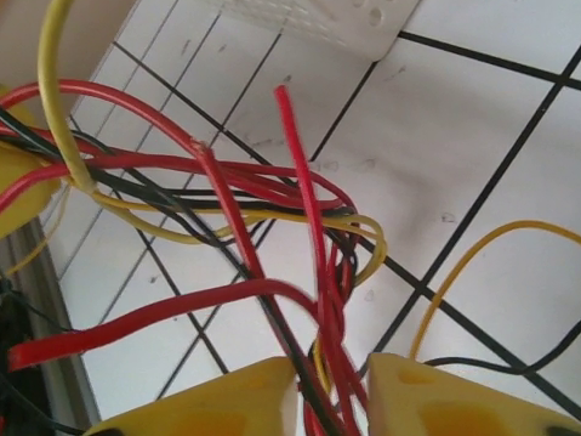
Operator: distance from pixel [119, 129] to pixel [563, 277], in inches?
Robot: 16.1
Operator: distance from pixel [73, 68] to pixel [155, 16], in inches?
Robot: 6.9
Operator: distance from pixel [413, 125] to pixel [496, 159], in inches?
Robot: 1.9
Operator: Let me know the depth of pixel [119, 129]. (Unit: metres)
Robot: 0.462
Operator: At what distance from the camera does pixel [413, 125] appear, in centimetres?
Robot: 22.5
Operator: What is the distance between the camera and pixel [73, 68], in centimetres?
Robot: 61.1
